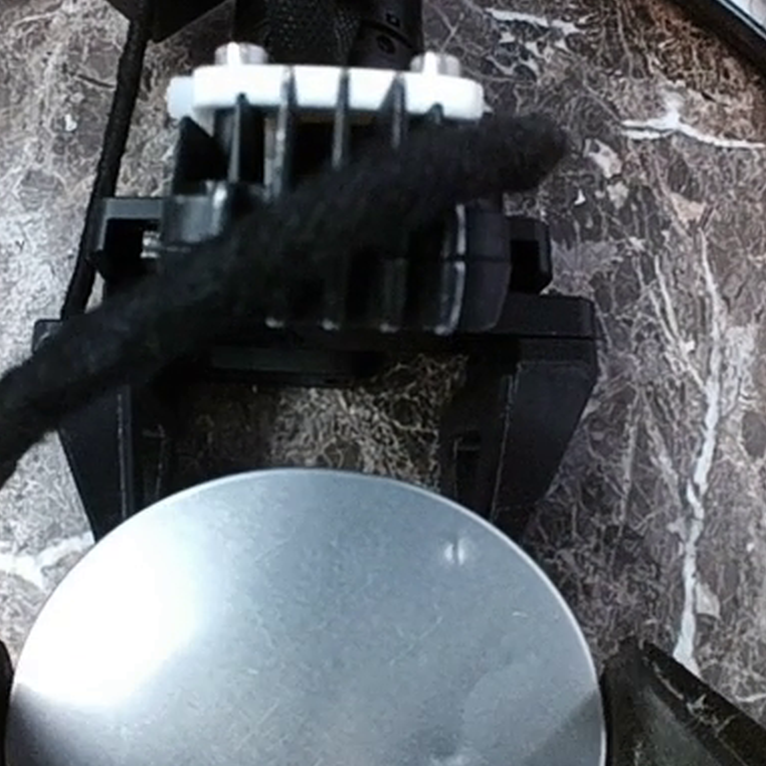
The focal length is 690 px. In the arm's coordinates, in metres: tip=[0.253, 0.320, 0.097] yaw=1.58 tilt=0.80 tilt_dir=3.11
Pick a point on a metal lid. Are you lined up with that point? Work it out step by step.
Metal lid: pixel (302, 644)
Spot straight below the gripper: (311, 688)
Error right in the image ≈ -0.002 m
Error up in the image ≈ 0.008 m
Image right, in the arm's axes = (cos(yaw), sin(yaw)) = (cos(1.58), sin(1.58)) = (-0.009, 1.000)
Image up, in the arm's axes = (-sin(yaw), cos(yaw)) = (-1.000, -0.009)
Move = error right · image right + error up · image up = -0.002 · (-0.009, 1.000) + 0.008 · (-1.000, -0.009) = (-0.008, -0.002) m
Target = tip + move = (0.253, 0.320) + (-0.008, -0.002) = (0.245, 0.318) m
Length of the move = √((-0.008)² + (-0.002)²) = 0.008 m
Lined up (within 0.02 m)? 0.008 < 0.02, so yes
